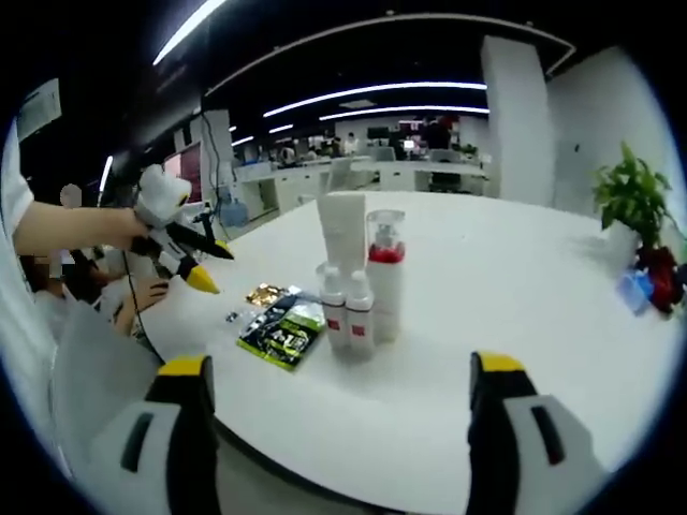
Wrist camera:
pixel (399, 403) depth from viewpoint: 195 mm.
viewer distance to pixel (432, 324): 294 mm.
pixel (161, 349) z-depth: 277 mm.
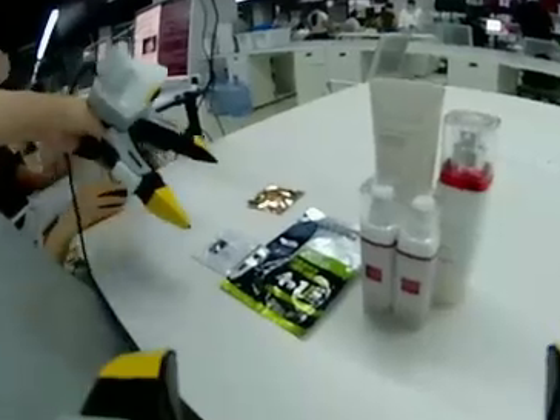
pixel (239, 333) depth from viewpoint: 273 mm.
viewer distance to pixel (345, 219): 391 mm.
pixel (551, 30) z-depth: 2311 mm.
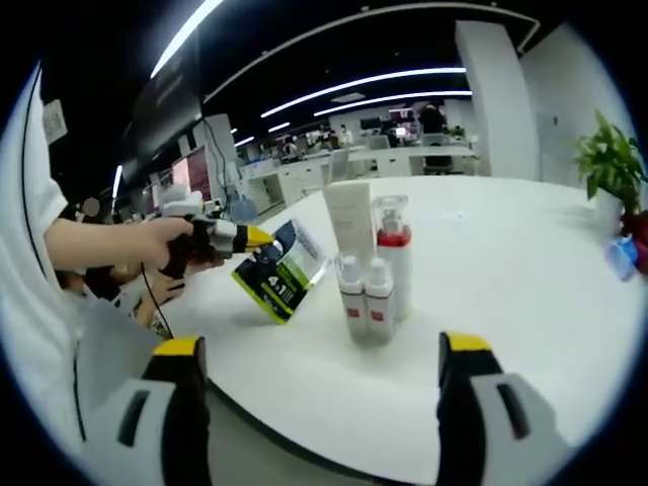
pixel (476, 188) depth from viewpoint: 666 mm.
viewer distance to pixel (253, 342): 287 mm.
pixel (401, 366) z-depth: 203 mm.
